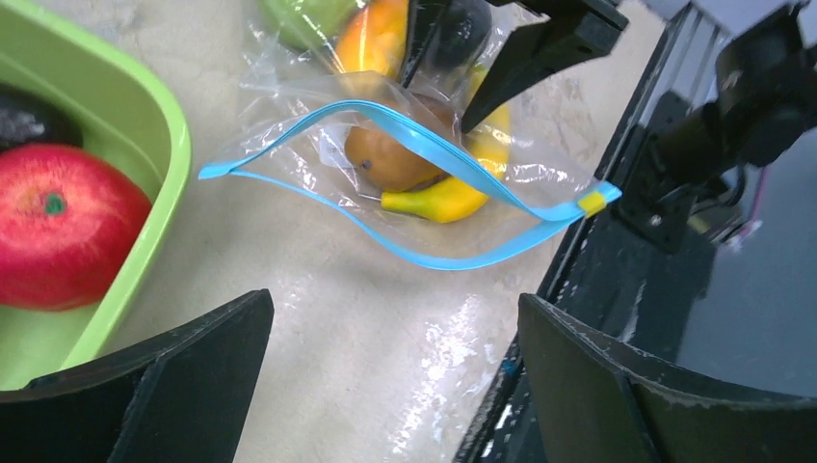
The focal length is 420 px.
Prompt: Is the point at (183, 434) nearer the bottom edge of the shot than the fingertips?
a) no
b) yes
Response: b)

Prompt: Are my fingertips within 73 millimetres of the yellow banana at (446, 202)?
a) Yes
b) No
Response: b)

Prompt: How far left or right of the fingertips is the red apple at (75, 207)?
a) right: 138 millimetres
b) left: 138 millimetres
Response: b)

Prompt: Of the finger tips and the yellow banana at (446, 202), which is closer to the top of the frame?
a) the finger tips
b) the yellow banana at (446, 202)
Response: b)

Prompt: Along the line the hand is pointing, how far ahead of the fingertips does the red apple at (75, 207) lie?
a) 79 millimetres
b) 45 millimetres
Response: b)

